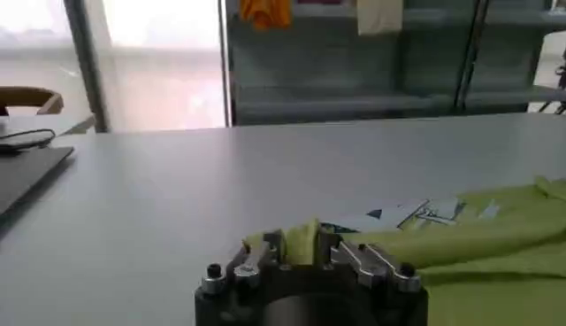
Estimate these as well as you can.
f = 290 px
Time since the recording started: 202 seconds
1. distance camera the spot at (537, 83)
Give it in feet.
6.2
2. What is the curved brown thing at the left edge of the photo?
Apparently the back of a chair
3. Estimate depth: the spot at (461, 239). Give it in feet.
0.8
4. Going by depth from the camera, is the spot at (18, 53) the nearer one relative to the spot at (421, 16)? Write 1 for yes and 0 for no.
0
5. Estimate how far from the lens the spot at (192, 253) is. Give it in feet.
0.8
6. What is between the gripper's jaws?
Part of the green fabric
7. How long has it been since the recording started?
It has been 202 seconds since the recording started.
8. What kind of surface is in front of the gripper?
A plain grey tabletop
